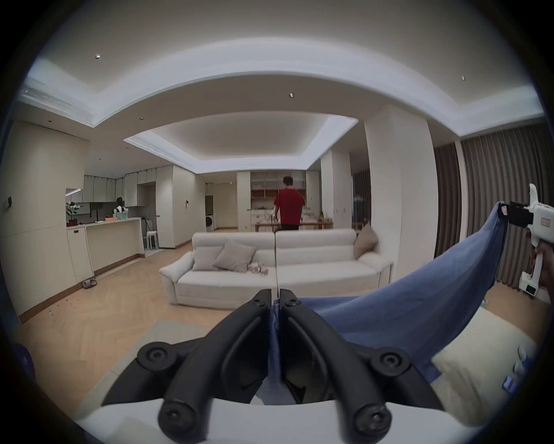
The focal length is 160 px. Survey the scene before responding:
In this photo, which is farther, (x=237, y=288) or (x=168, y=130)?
(x=168, y=130)

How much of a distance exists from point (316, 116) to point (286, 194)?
4.998 ft

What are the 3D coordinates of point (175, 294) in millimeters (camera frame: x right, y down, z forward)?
(-1129, 800, 1471)

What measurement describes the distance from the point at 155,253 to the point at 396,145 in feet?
16.744

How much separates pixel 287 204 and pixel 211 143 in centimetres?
233.6

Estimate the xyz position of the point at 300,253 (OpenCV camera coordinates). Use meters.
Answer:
(0.295, 0.397, 2.040)

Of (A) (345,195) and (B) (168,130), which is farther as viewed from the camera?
(A) (345,195)

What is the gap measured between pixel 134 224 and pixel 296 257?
3593 mm

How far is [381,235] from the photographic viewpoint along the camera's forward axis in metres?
1.764

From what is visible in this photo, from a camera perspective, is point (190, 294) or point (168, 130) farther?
point (168, 130)

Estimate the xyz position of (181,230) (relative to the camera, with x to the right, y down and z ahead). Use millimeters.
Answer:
(-2757, 218, 4175)

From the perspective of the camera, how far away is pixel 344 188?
335.5 cm

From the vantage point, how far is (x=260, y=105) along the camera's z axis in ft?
5.427

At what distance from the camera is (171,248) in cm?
388.0

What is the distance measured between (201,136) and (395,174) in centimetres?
345.8

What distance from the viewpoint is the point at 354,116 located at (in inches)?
70.55

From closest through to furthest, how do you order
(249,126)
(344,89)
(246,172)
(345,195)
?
(344,89), (249,126), (345,195), (246,172)

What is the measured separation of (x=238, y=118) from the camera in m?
2.394

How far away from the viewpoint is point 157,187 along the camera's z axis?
11.940 feet

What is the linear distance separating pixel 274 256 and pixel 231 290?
74.5cm

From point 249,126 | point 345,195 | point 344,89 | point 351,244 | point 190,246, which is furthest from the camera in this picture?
point 190,246

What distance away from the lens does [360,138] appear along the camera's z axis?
2.523 metres

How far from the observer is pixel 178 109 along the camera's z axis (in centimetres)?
143.6
